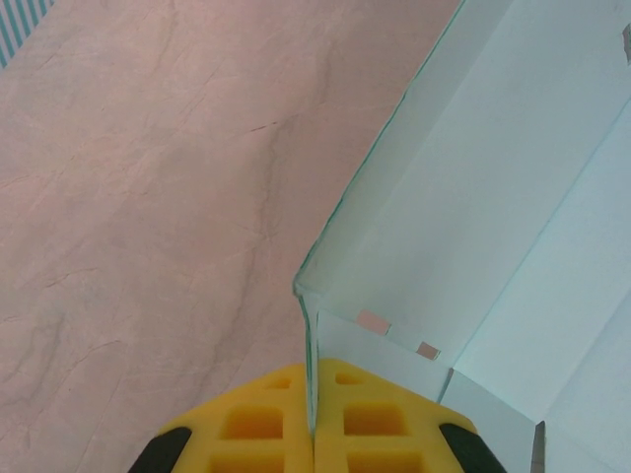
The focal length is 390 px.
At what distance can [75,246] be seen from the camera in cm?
27.7

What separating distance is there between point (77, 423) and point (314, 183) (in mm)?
216

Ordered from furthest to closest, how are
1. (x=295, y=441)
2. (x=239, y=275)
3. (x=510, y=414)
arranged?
(x=239, y=275) > (x=510, y=414) > (x=295, y=441)

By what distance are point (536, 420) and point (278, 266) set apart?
0.140m

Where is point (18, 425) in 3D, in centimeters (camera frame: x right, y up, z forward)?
(-20.2, -13.0, 26.6)

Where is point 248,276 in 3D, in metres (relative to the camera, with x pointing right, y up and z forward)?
(-0.035, -0.022, 0.223)

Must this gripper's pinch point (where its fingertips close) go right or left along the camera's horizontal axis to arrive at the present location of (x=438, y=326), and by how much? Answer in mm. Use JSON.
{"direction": "right", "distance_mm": 55}

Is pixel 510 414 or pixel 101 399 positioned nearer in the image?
pixel 510 414

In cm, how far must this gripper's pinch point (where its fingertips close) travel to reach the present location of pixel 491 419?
11.7

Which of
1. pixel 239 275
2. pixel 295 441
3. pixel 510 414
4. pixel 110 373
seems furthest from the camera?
pixel 110 373

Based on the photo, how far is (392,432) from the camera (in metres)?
0.069

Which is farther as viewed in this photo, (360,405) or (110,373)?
(110,373)

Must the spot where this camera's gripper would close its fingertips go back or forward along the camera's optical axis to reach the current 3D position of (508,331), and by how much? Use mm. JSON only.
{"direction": "forward", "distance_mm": 75}

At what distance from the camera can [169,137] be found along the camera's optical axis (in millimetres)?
263

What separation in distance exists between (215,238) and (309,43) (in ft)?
0.435

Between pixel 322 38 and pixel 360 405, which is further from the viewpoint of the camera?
pixel 322 38

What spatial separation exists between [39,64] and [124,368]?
0.273m

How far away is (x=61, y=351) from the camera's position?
0.865ft

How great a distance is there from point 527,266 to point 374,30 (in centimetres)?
15.5

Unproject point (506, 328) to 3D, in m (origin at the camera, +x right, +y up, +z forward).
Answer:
(0.086, -0.040, 0.168)

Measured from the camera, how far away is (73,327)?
0.264 meters

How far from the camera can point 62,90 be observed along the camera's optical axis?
1.026 feet

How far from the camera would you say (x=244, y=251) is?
0.227 meters

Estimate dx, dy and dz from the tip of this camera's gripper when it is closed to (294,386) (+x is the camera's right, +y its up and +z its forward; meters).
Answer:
(-0.004, 0.005, -0.015)

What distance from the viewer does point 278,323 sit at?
21.1cm

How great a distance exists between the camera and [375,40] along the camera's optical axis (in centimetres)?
22.1

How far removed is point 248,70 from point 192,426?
0.764ft
